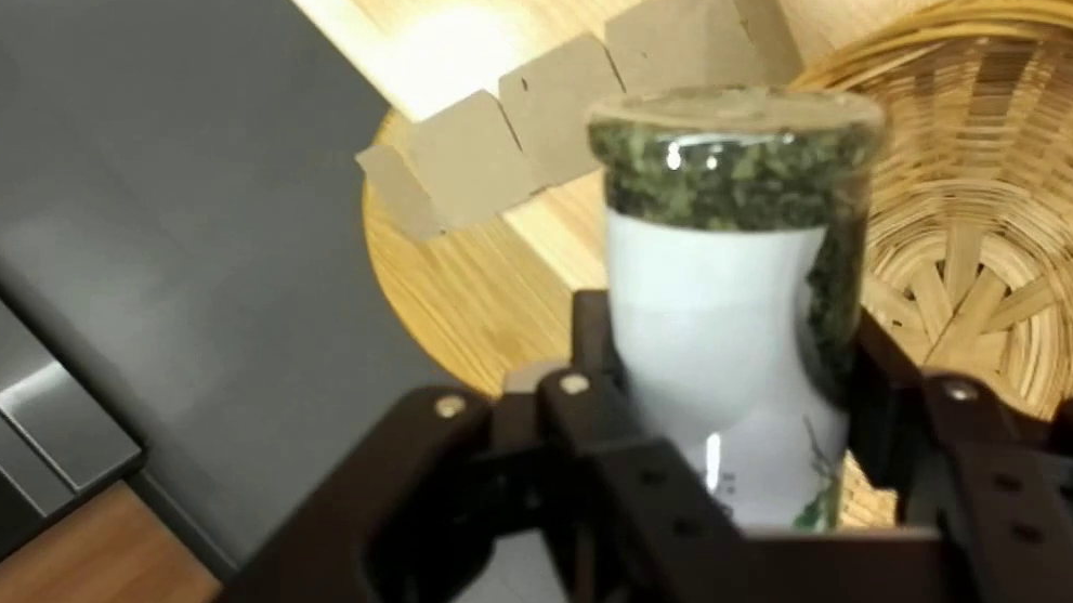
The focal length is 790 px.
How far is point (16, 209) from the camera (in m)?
1.981
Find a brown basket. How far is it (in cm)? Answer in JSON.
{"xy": [1068, 280], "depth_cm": 23.9}
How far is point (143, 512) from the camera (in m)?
2.006
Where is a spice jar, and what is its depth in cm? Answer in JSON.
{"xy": [735, 161], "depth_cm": 11.9}
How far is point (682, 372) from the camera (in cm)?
13.4
